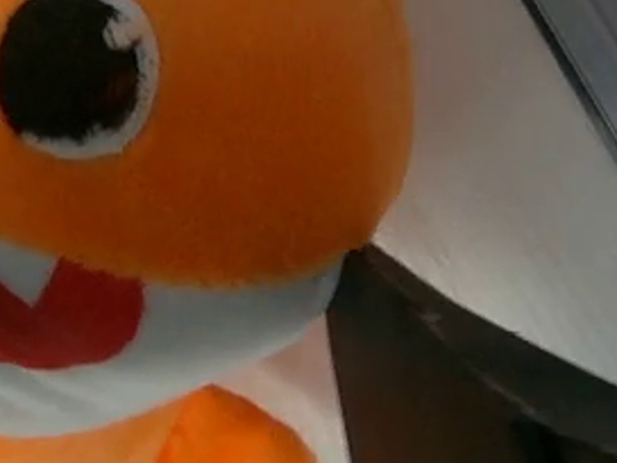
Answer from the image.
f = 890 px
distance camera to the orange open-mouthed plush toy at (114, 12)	10.5 centimetres.
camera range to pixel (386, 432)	11.8 centimetres.
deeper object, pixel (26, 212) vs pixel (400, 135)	Pixel (400, 135).
